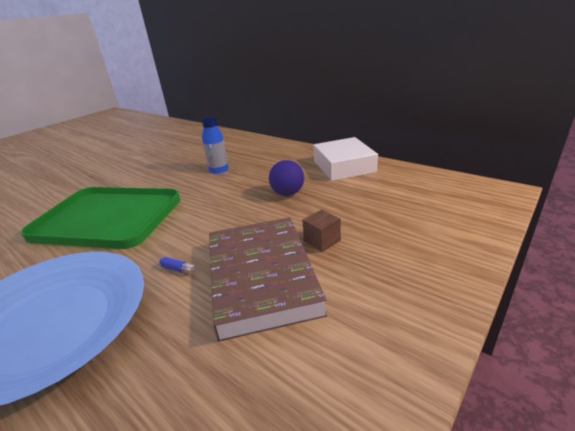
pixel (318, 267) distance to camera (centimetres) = 48.1
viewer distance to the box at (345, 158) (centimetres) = 69.1
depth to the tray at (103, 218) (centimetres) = 64.4
